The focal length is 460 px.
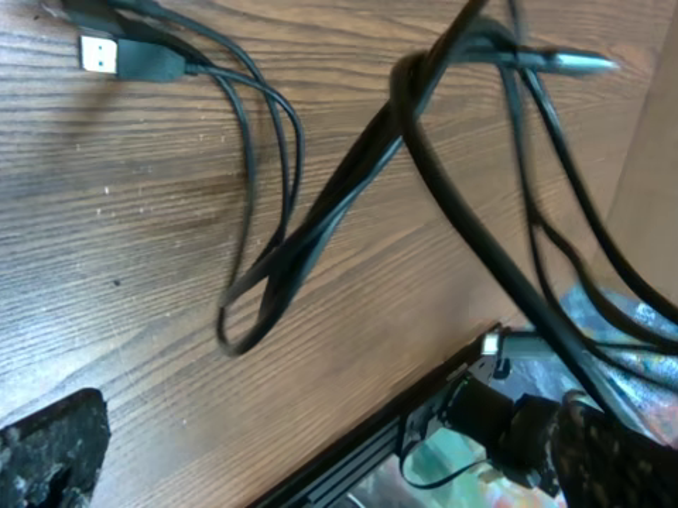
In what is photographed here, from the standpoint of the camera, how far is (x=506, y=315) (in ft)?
2.18

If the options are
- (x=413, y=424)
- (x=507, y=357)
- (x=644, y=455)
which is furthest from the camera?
(x=507, y=357)

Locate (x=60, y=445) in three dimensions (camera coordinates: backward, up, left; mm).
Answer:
(-78, -33, 48)

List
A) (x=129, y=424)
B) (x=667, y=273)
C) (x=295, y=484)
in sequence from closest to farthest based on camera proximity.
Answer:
1. (x=129, y=424)
2. (x=295, y=484)
3. (x=667, y=273)

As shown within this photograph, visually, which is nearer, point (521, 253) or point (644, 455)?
point (644, 455)

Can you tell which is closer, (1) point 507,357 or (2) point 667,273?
(1) point 507,357

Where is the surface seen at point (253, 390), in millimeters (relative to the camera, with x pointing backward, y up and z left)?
(-333, -99, 62)

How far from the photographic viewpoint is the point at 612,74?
631 mm

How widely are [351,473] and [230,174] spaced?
336 millimetres

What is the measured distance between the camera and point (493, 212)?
1.686 feet

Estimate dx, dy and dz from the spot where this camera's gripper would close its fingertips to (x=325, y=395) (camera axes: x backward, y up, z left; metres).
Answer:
(-0.308, -0.091, 0.010)

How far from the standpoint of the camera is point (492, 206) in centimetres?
50.7

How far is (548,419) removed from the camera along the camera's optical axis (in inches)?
17.24

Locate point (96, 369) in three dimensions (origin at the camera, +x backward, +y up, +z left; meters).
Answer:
(-0.238, -0.060, 0.127)

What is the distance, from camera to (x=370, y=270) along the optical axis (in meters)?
0.39

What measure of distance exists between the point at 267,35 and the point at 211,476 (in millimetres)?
297

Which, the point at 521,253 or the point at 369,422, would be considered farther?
the point at 521,253

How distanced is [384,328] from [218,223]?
225 millimetres

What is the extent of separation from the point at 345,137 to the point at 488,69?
179 mm

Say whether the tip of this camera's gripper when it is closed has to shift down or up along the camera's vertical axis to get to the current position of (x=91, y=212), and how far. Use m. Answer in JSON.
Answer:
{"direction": "up", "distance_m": 0.053}

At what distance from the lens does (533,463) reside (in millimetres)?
415

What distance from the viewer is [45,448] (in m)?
0.07

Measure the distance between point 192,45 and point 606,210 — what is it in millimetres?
866

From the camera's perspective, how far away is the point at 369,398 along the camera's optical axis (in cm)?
46.1

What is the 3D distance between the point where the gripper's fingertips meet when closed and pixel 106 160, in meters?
0.17

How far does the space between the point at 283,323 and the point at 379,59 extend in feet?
0.63

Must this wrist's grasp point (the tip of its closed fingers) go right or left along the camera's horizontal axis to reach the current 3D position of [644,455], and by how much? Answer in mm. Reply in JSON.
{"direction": "right", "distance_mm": 48}
